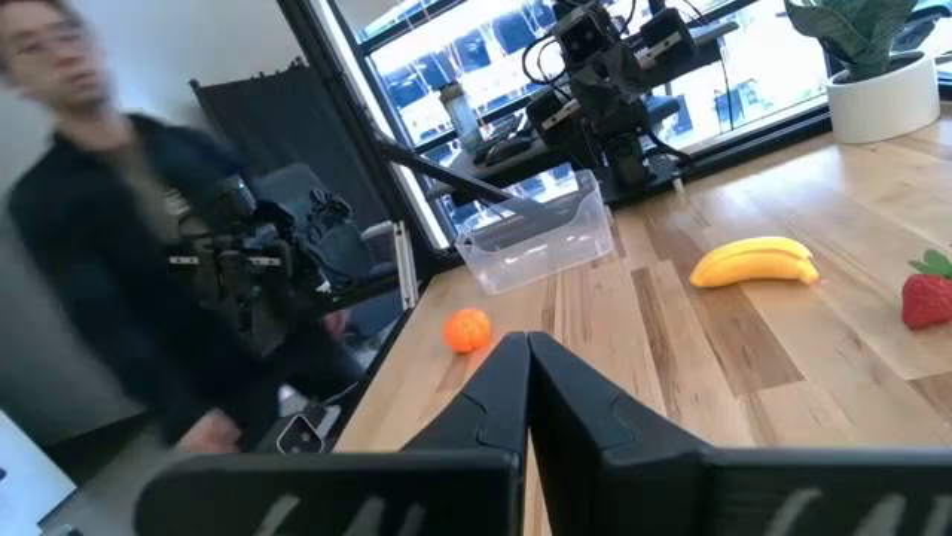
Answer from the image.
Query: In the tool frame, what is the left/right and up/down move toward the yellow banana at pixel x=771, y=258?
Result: right by 22.9 centimetres, down by 7.5 centimetres
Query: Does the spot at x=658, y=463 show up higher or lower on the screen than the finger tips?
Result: lower
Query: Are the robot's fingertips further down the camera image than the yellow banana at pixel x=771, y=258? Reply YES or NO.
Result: YES
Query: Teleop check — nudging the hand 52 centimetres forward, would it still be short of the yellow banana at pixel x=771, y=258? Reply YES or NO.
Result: NO
